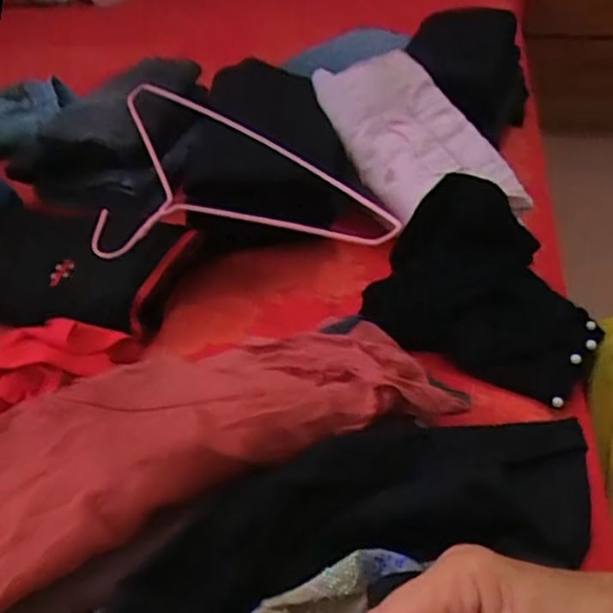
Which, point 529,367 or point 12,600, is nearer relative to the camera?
point 12,600

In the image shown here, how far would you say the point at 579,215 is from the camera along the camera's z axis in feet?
4.741

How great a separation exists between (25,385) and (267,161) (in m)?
0.343

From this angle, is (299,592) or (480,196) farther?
(480,196)

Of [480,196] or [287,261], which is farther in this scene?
[287,261]

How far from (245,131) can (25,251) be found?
28.1 centimetres

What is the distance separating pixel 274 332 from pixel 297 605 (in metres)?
0.300

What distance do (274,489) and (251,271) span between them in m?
0.314

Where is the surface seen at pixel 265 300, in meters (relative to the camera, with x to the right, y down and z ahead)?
(-0.043, -0.007, 0.663)

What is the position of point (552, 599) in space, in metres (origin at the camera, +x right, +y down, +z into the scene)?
(0.090, 0.107, 0.229)

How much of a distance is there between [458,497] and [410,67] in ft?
1.871

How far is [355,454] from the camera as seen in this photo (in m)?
0.432

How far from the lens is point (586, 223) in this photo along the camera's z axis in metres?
1.456

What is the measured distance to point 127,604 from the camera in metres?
0.365

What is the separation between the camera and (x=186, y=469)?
1.344ft

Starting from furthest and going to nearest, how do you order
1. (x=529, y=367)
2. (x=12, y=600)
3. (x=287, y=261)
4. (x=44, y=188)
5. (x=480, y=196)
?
1. (x=44, y=188)
2. (x=287, y=261)
3. (x=480, y=196)
4. (x=529, y=367)
5. (x=12, y=600)

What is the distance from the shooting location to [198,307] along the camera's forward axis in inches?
25.14

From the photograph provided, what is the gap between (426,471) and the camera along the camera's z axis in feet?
1.391

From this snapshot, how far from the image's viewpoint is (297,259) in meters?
0.704

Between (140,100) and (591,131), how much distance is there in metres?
1.419

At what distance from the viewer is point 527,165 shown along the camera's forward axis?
0.885 meters

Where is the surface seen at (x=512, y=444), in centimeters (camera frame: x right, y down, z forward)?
(13.8, 9.3, 42.2)

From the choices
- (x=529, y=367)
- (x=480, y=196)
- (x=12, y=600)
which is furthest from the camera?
(x=480, y=196)
